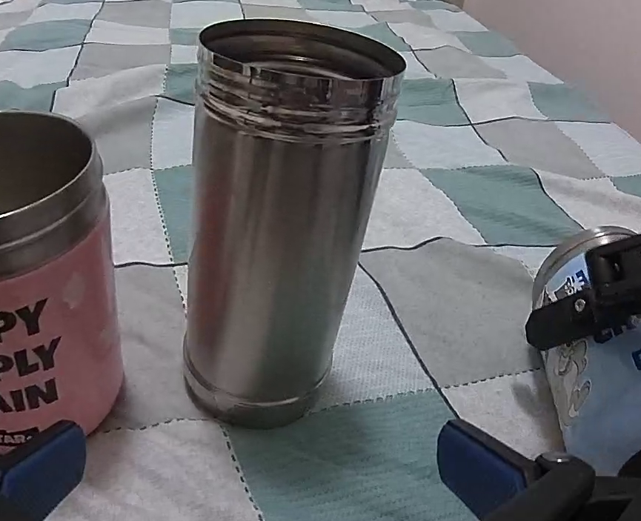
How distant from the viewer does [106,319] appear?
18.6 centimetres

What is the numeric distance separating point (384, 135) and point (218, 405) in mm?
126

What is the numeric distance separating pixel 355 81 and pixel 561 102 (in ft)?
1.814

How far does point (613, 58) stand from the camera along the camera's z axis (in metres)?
1.632

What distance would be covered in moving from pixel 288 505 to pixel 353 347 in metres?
0.095

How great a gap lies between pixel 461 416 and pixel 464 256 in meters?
0.128

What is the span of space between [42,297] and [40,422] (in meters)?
0.058

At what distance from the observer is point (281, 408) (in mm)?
221

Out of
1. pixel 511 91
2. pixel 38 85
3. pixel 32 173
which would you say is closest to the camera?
pixel 32 173

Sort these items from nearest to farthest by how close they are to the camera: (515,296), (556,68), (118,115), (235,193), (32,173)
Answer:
(235,193), (32,173), (515,296), (118,115), (556,68)

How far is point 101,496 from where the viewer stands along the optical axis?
0.177 m

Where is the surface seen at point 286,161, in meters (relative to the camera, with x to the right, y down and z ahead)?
(-0.009, -0.028, 0.155)

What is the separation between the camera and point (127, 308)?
26.5 centimetres

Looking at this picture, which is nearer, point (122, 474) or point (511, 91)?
point (122, 474)

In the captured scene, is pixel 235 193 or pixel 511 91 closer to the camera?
pixel 235 193

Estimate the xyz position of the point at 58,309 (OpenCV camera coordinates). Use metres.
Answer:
(-0.079, 0.014, 0.155)

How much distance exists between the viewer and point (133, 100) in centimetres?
43.7

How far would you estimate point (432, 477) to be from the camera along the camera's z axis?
21.2 centimetres

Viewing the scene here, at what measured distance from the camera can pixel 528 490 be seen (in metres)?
0.085

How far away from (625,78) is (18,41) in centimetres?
177.5

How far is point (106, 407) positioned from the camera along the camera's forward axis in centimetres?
20.6

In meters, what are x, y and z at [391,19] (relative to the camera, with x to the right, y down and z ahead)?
(0.115, -0.369, 0.793)

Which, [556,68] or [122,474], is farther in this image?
[556,68]
